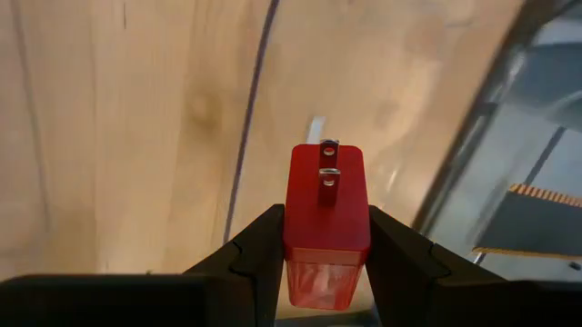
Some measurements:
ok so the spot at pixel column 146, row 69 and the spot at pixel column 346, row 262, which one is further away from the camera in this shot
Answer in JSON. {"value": "spot at pixel column 146, row 69"}
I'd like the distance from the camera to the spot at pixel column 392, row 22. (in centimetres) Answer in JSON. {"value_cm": 20.0}
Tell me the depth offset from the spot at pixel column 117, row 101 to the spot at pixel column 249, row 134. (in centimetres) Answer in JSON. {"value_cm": 3.4}
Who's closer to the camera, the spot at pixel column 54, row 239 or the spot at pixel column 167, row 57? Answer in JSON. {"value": "spot at pixel column 167, row 57"}
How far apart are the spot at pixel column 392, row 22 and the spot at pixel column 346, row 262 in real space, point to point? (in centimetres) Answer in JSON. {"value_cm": 17.7}
